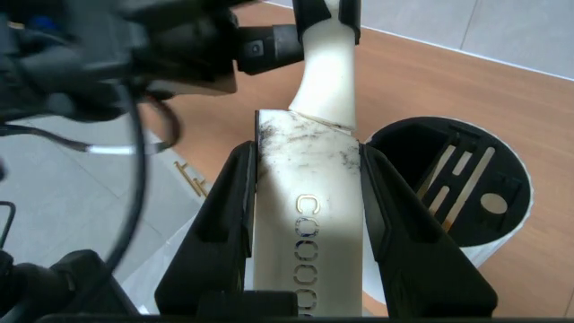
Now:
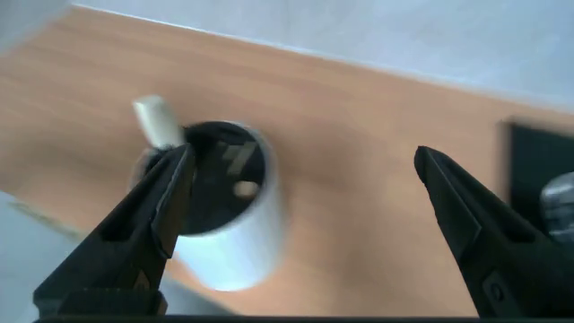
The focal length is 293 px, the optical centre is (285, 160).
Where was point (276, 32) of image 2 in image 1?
[460, 29]
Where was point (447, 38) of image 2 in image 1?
out of view
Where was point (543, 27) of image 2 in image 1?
out of view
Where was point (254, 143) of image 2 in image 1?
[494, 149]
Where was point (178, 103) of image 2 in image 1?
hidden
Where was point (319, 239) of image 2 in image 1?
[514, 278]
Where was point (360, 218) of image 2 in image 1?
out of view
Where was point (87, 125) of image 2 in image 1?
[253, 106]
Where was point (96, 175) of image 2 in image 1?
hidden
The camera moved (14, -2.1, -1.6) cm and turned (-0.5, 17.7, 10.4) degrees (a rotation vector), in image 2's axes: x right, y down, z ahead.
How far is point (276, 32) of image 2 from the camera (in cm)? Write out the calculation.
Same point in image 1: (460, 29)
Lens distortion: small
Without the rotation = (460, 29) rotated by (0.5, -17.7, -10.4) degrees = (332, 22)
Shift in x = 332 - 276 = 56 px
Pixels from centre = 332 - 285 = 47 px
Depth = (focal length * move right - pixels from centre * move ahead) / shift = (293 * 14 - 47 * (-1.6)) / 56 = (4102 - (-75.2)) / 56 = 4177.2 / 56 = 74.6 cm
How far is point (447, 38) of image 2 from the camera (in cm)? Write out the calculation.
Same point in image 1: out of view, so can't triangulate
Estimated depth ~ 58.2 cm
